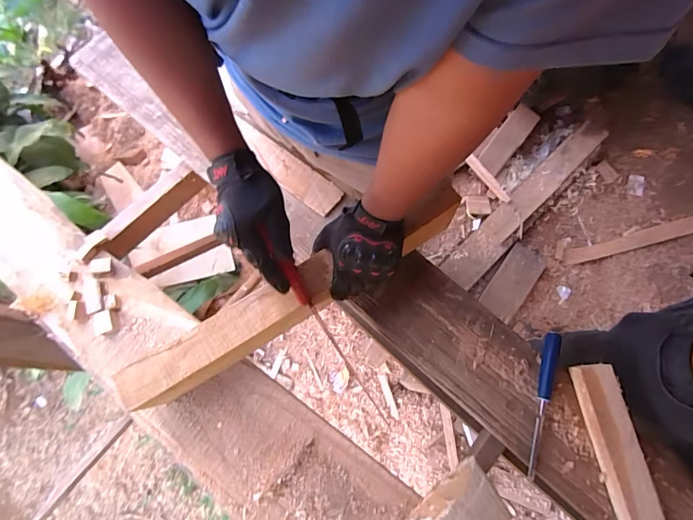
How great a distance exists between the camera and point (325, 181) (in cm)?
72.3

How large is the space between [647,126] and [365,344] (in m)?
1.323

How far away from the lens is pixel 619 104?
145.6 centimetres

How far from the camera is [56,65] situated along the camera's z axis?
172.3 cm

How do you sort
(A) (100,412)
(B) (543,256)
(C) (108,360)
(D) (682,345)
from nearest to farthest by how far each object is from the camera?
(D) (682,345) < (C) (108,360) < (B) (543,256) < (A) (100,412)

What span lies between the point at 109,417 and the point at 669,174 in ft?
8.406

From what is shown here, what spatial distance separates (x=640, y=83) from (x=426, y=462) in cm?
157.8

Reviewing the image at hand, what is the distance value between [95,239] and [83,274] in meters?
0.074

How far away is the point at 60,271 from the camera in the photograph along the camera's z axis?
69.9cm

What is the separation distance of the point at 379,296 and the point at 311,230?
0.573ft

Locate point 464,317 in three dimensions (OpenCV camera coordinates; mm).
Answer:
(201, 98, 658)

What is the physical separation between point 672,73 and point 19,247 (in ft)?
6.964

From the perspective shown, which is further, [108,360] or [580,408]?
[108,360]

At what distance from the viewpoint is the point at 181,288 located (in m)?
1.474

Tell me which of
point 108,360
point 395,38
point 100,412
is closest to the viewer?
point 395,38

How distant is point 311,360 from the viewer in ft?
4.639

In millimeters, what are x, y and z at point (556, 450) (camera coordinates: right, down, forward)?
(326, 296, 598)

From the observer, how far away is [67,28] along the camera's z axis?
6.499ft

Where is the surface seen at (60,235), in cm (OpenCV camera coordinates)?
(-56.0, -4.8, 75.4)

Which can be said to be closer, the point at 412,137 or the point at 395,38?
the point at 395,38

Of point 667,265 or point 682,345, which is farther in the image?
point 667,265

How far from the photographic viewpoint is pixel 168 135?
0.762 meters

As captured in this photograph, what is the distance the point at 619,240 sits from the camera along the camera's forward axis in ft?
4.385
